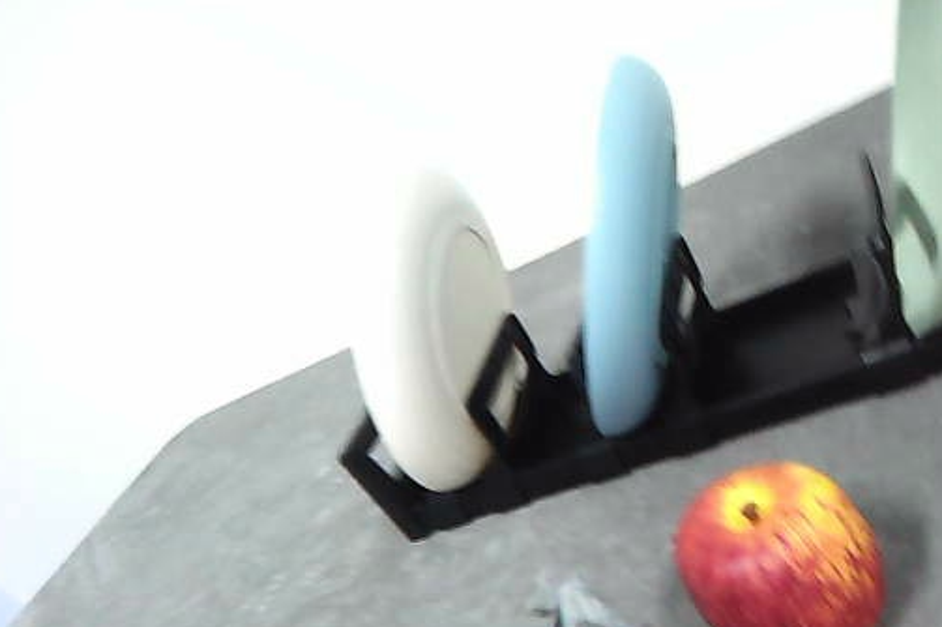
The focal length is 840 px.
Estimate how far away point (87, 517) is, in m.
1.14
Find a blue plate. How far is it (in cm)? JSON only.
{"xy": [633, 233], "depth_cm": 36.4}
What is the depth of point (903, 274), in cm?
43.4
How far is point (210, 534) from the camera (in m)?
0.76
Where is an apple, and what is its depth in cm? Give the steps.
Location: (776, 551)
Edges: (697, 609), (868, 524)
Span in the image = √((868 - 697)² + (609 - 524)²) = 191 px
True span ≈ 6.9 cm
Depth = focal length × true span / span in the image = 840 × 6.9 / 191 = 30.3 cm
